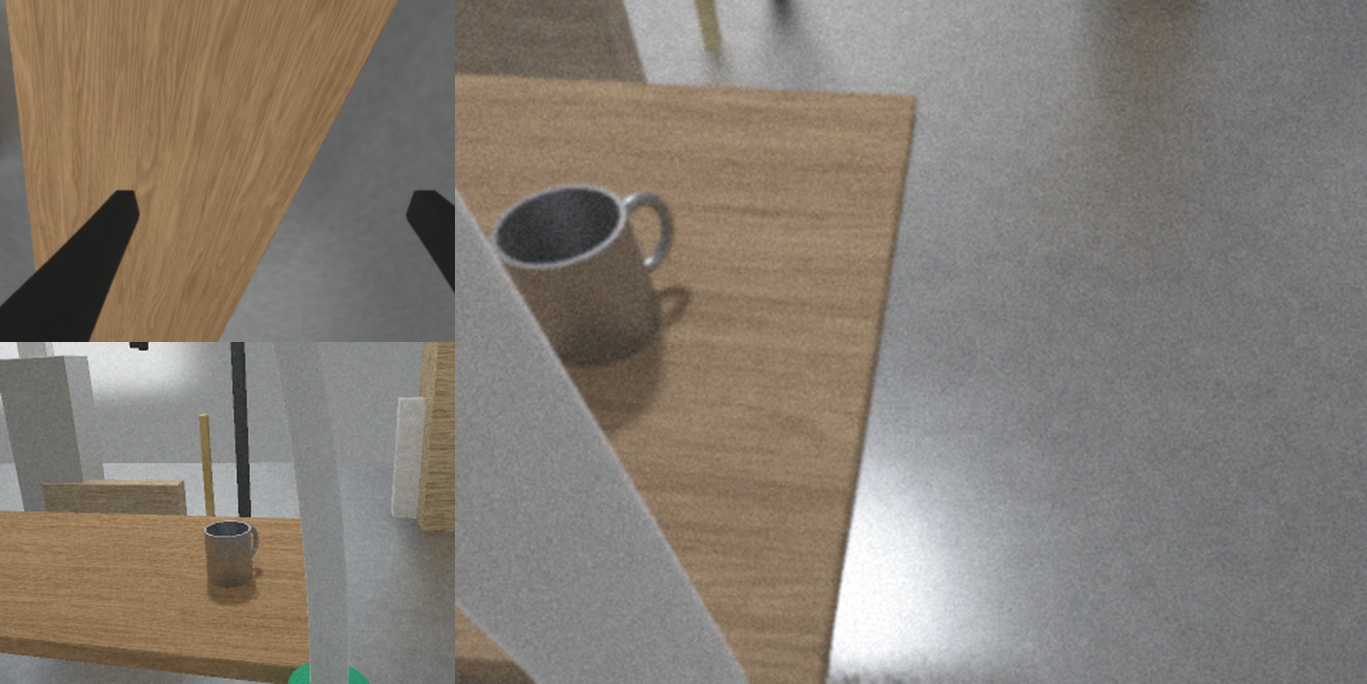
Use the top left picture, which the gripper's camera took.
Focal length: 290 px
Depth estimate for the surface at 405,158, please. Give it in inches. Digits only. 55.8
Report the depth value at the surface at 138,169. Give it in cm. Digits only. 59.2
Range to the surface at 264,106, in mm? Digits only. 495
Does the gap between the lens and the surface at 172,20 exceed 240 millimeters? yep
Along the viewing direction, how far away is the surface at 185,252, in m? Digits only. 0.735
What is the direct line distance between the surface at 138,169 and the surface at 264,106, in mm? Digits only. 289
